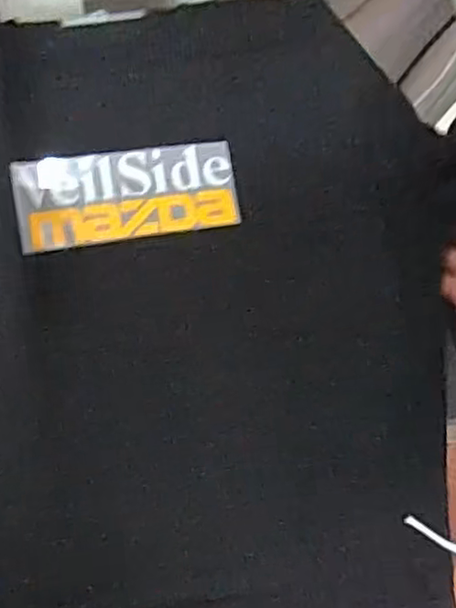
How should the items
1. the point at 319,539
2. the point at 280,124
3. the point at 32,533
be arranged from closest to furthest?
the point at 32,533, the point at 319,539, the point at 280,124

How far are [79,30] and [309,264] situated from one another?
0.935ft

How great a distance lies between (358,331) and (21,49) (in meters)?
0.373

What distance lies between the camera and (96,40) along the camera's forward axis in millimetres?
562

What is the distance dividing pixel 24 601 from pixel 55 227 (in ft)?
0.949

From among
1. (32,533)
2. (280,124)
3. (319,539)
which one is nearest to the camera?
(32,533)

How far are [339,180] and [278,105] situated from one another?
0.080 meters

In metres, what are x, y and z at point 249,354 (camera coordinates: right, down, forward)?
(0.017, 0.044, 0.511)

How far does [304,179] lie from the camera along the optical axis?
52.5 centimetres

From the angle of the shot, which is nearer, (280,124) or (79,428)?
(79,428)

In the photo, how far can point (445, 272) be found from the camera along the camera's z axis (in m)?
0.588

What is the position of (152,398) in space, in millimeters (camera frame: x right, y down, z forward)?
(-62, 78, 491)

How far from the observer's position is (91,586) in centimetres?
43.6

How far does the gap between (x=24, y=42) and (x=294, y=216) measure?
0.276 m

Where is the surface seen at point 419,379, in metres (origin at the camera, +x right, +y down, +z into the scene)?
(0.163, 0.068, 0.543)

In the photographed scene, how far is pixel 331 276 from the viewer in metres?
0.525

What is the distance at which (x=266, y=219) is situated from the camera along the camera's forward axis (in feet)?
1.693

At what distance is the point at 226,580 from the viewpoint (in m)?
0.463

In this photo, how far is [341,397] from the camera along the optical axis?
20.31 inches

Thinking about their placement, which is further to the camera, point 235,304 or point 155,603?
point 235,304

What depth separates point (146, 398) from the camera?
19.26 inches

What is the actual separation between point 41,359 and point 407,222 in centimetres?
32.9

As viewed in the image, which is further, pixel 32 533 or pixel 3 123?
pixel 3 123
